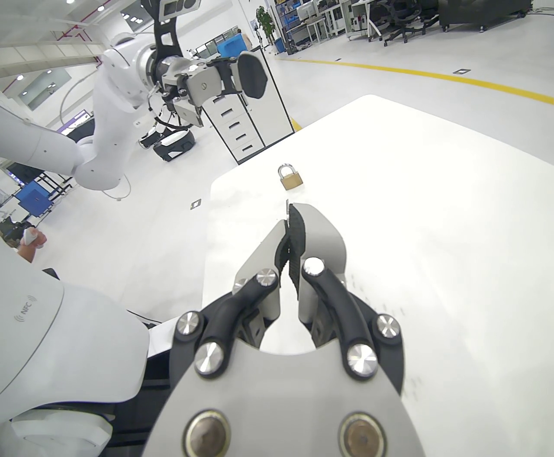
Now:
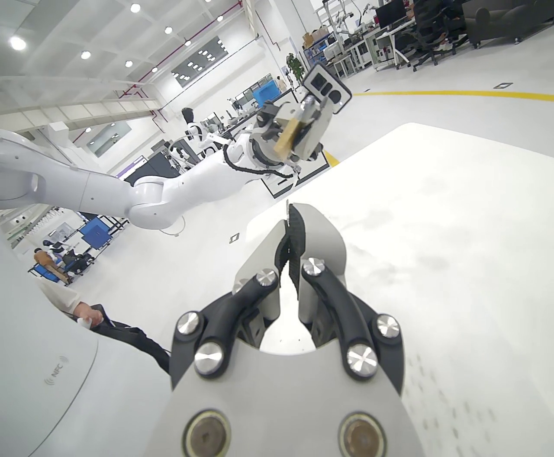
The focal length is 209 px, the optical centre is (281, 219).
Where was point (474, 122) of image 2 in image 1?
[427, 103]
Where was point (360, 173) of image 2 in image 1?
[321, 136]
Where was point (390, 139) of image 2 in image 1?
[350, 107]
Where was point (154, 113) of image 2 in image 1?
[98, 59]
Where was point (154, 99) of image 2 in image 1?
[99, 43]
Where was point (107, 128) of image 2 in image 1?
[42, 76]
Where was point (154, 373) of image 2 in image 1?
[123, 316]
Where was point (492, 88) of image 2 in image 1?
[452, 73]
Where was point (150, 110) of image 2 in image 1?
[94, 55]
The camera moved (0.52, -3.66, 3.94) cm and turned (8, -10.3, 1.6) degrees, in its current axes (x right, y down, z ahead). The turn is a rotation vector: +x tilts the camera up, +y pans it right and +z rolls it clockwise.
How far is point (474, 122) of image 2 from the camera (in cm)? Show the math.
Match in image 1: (427, 103)
Lens distortion: too large to triangulate
Estimated depth ≈ 156.3 cm
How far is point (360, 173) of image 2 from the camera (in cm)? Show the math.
Match in image 1: (321, 136)
Lens distortion: small
Corrected for the turn = (321, 136) rotated by (-8, 10.3, -1.6) degrees = (357, 163)
Disparity in y = 163 − 173 = -10 px
Pixels from centre = 163 − 219 = -56 px
Depth = (focal length × move down − pixels from centre × move ahead) / disparity = (209 × (-3.66) − (-56) × 3.94) / (-10) = (-764.94 − (-220.64)) / (-10) = -544.3 / (-10) = 54.4 cm
